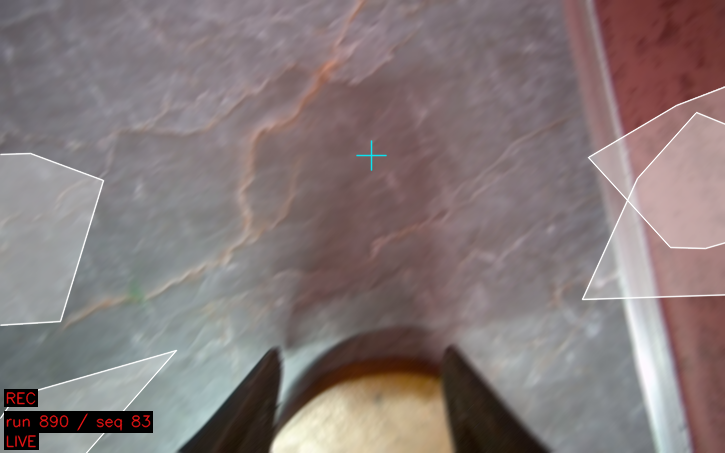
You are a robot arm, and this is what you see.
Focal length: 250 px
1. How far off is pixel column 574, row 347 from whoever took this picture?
0.111 m from the camera.
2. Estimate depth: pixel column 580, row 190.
Approximately 0.106 m.
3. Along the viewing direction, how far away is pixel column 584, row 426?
Estimated at 0.113 m.
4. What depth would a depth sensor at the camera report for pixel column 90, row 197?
Roughly 0.097 m.
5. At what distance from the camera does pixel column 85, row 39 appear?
0.093 m or so.
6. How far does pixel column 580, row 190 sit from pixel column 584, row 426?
About 0.098 m.
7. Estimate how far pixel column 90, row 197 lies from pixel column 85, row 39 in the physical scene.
Approximately 0.054 m.
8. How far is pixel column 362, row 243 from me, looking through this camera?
The depth is 0.103 m.
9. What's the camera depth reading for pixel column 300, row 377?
Depth: 0.105 m.
